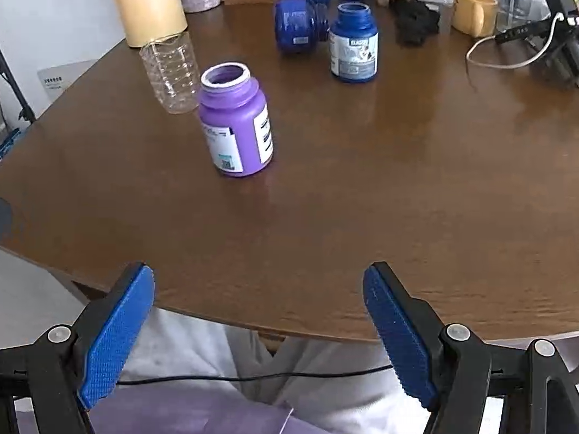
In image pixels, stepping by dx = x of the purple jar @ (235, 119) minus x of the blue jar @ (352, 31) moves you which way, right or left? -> left
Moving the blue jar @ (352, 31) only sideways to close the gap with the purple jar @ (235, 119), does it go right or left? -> left
